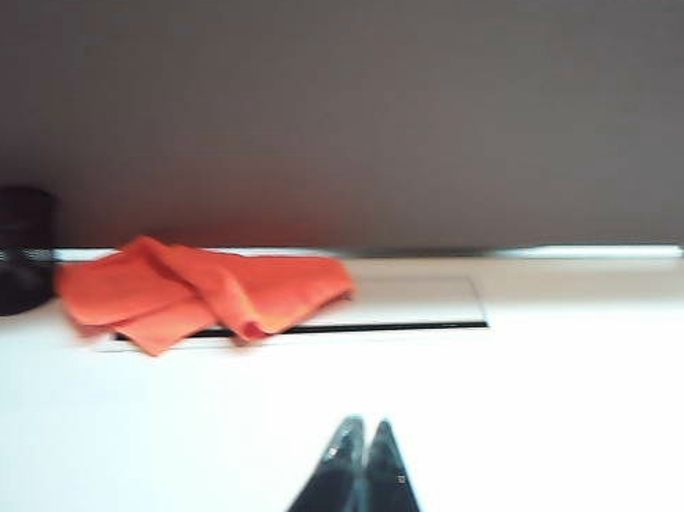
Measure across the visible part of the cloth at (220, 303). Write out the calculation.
Actual span ≈ 26.5 cm
Edge pixels: (56, 285), (310, 314)
Span in pixels = √((310 − 56)² + (314 − 285)²) = 256 px
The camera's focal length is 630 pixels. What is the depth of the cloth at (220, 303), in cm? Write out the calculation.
Distance = focal length × actual span ÷ span in pixels = 630 × 26.5 ÷ 256 = 65.2 cm
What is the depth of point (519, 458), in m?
0.527
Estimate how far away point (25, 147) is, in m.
0.635
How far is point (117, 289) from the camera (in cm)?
66.6
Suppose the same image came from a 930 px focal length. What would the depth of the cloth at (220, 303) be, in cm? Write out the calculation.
Distance = focal length × actual span ÷ span in pixels = 930 × 26.5 ÷ 256 = 96.3 cm
